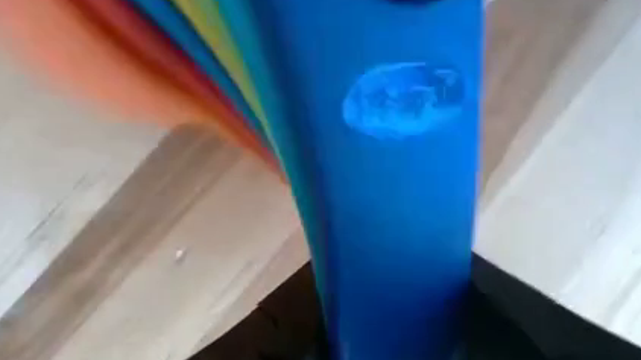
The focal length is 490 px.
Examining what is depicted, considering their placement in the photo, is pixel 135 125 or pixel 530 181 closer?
pixel 135 125

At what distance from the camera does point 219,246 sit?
14.0cm

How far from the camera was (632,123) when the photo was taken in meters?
0.165

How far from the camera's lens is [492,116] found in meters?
0.153

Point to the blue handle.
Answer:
(389, 233)

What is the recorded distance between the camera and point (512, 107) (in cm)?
15.5

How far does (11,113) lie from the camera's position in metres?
0.125

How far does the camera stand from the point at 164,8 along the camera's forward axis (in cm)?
12.4

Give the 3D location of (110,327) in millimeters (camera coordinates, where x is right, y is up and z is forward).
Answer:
(-57, -40, 136)

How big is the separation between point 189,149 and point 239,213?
2.2 cm

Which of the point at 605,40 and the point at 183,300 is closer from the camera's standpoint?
the point at 183,300

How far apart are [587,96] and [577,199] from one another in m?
0.035

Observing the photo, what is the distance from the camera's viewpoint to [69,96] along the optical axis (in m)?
0.128

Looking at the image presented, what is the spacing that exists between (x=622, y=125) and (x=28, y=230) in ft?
0.608

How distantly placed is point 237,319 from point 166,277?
2.4 centimetres

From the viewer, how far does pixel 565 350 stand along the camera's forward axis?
0.060 m

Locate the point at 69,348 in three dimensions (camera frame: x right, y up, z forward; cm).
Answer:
(-6.7, -4.5, 13.4)
